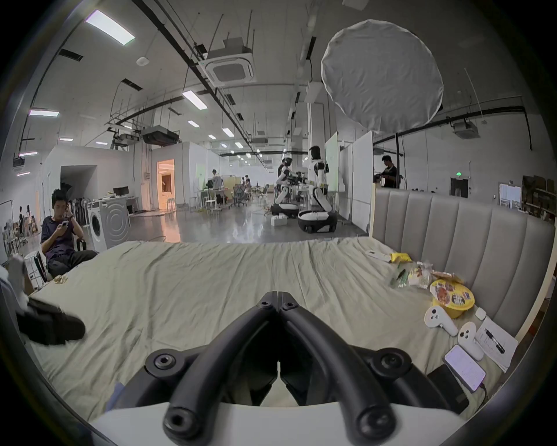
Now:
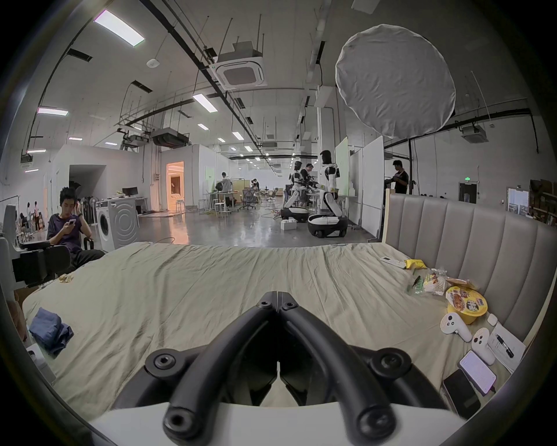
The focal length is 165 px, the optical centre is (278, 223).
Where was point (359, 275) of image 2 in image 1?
[342, 269]
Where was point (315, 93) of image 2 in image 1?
[306, 88]
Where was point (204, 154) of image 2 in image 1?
[195, 152]
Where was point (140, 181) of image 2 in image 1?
[130, 180]
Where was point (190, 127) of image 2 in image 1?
[180, 125]
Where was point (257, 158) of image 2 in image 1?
[248, 154]
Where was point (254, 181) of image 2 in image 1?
[245, 178]
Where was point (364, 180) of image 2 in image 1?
[353, 175]
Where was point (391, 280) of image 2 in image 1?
[375, 274]
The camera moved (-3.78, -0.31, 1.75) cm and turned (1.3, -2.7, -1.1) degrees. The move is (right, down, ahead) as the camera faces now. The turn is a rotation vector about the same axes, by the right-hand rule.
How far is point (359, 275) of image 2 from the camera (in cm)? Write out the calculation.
In image 1: (342, 269)
Lens distortion: too large to triangulate
Depth by eye ≈ 63.2 cm
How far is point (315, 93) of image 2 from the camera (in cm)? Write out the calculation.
In image 1: (306, 88)
Lens distortion: too large to triangulate
Depth by eye ≈ 508.5 cm
